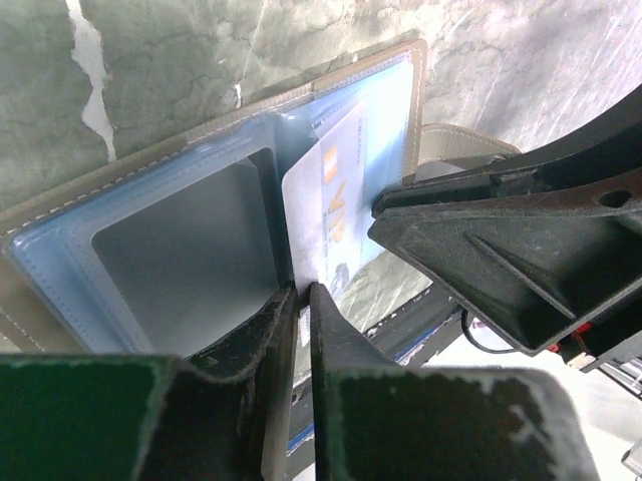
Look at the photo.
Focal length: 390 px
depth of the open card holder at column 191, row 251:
11.5 centimetres
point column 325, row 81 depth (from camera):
12.8 centimetres
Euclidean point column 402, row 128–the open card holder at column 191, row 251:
9.9 centimetres
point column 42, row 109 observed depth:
8.1 centimetres
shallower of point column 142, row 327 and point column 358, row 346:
point column 358, row 346
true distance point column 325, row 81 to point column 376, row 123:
2.9 centimetres
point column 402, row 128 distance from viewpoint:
16.2 centimetres
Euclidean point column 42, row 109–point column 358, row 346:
8.4 centimetres
